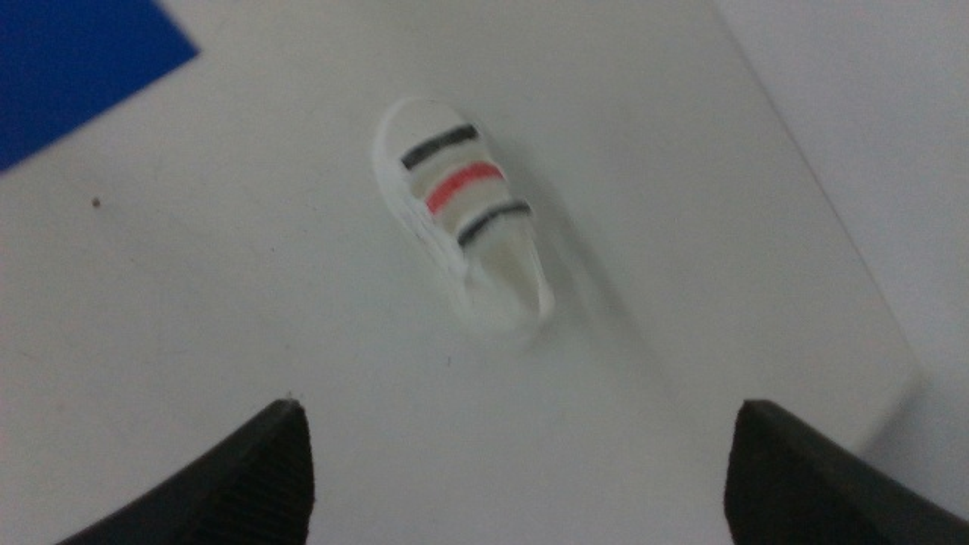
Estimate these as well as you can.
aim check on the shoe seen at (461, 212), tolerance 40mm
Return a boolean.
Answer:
True
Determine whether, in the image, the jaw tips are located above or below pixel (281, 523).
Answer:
The jaw tips appear above pixel (281, 523) in the image.
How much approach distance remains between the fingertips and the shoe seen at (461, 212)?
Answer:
Around 0.198m forward.
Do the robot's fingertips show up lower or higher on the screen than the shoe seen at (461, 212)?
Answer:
In the picture, the robot's fingertips appear lower than the shoe seen at (461, 212).
